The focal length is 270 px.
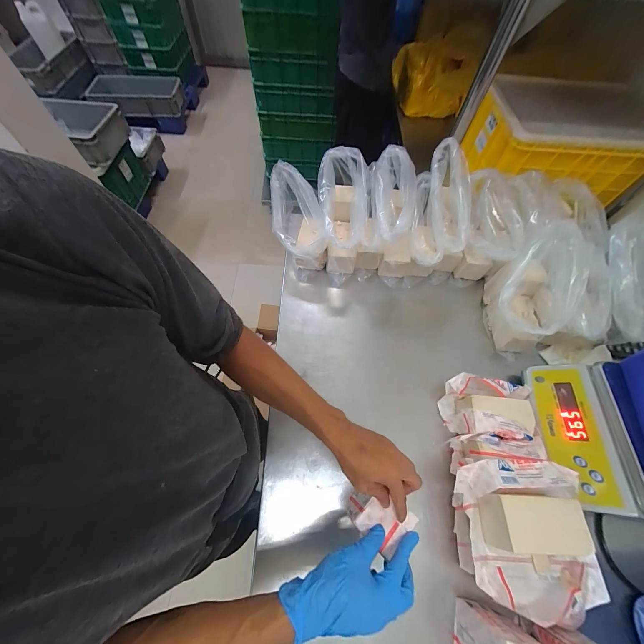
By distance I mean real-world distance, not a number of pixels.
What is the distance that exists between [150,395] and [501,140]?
45.35 inches

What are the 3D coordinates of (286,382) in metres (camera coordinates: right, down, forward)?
(-0.051, 0.086, 0.385)

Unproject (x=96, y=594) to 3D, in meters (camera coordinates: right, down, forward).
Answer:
(-0.162, 0.196, 0.195)

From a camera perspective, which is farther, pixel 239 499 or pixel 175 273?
pixel 239 499

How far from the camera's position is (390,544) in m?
0.359

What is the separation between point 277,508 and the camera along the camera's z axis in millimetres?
473

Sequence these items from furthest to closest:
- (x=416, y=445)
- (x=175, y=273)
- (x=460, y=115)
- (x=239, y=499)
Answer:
(x=460, y=115)
(x=416, y=445)
(x=239, y=499)
(x=175, y=273)

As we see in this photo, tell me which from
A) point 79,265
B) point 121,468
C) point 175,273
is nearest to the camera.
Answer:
point 79,265

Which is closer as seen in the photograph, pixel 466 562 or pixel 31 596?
pixel 31 596

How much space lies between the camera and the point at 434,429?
1.825ft

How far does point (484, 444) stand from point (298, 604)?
0.382 metres

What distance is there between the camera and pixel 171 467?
9.58 inches

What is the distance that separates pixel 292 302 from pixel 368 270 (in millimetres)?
226

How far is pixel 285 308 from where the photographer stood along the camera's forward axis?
0.643 meters

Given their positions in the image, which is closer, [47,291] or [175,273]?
[47,291]

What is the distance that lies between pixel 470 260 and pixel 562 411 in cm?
37.5

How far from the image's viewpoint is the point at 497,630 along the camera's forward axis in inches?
13.76

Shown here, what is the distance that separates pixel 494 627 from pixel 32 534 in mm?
523

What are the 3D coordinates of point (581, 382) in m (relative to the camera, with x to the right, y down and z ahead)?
(0.502, 0.116, 0.522)

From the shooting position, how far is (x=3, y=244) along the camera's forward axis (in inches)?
5.71

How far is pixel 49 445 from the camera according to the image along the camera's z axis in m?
0.154

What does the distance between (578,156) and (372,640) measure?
1.228m

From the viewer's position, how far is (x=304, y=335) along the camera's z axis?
619 mm
